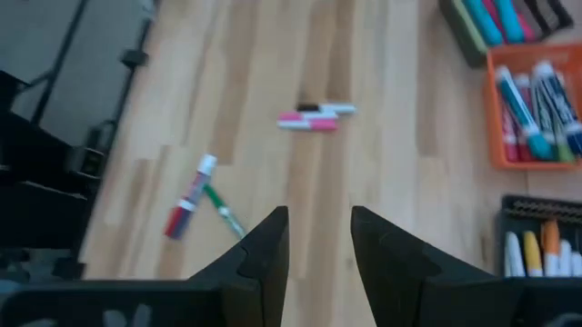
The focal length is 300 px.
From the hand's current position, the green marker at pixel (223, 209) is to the left.
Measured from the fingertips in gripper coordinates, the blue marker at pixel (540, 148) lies 275 mm right, 45 mm down and 227 mm forward.
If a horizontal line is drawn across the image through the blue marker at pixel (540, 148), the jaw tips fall below it.
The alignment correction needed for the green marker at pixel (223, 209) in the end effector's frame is 111 mm left and 155 mm down.
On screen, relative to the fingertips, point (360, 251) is lower.
